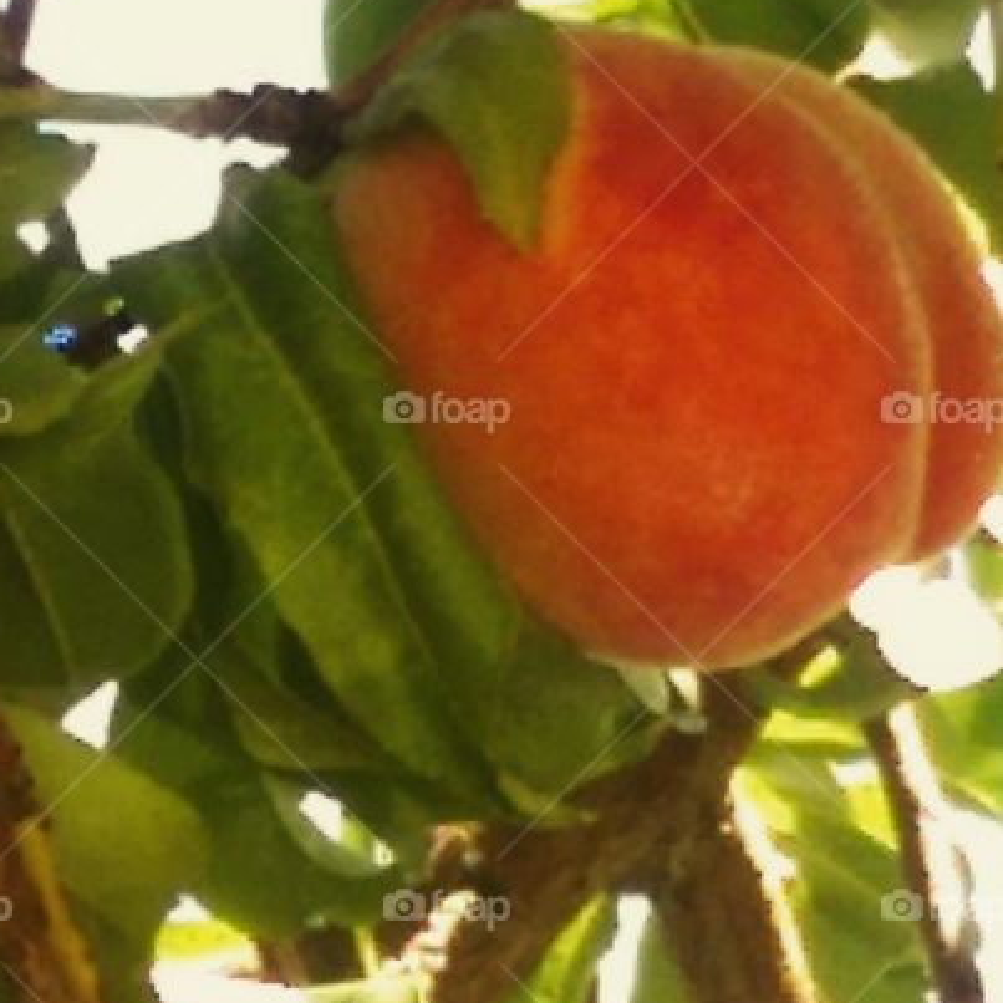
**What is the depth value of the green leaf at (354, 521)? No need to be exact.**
0.59 m, roughly.

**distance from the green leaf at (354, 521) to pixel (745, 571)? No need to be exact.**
I get 0.05 m.

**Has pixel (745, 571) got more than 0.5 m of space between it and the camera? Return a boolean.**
true

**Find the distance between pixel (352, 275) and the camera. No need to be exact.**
About 0.61 m from the camera.

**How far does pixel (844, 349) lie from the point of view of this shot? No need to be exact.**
Somewhere near 0.61 m.

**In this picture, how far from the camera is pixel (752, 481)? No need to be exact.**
I'd estimate 0.61 m.

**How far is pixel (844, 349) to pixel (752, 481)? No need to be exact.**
About 0.02 m apart.

